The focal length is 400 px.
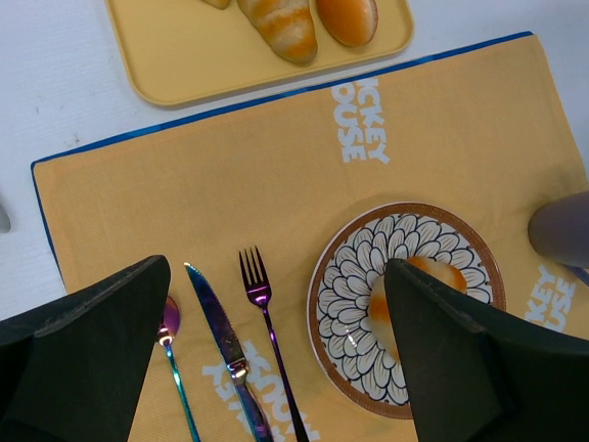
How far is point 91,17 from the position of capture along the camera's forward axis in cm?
37.9

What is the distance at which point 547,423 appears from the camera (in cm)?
6.0

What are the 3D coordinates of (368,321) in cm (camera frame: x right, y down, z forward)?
(7.4, 10.0, 39.9)

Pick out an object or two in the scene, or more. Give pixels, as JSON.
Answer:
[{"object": "bread", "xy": [379, 306]}]

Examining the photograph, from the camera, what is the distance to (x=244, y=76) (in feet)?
1.320

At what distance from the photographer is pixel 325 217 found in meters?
0.407

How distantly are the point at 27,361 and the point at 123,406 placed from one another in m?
0.048

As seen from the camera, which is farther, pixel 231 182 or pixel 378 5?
pixel 378 5

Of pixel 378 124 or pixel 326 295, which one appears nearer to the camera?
pixel 326 295

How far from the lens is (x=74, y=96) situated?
37.1 centimetres

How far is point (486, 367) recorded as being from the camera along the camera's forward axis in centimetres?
7.4

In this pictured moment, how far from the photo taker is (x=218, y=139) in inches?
15.45

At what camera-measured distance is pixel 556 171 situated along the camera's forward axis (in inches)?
18.39

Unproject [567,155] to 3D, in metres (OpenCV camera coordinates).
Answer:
(0.324, -0.078, 0.472)

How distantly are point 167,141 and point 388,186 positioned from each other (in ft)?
0.749

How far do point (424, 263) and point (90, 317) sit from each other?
34.1 cm

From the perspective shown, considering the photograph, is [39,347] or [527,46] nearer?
[39,347]

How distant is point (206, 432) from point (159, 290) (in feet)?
0.929
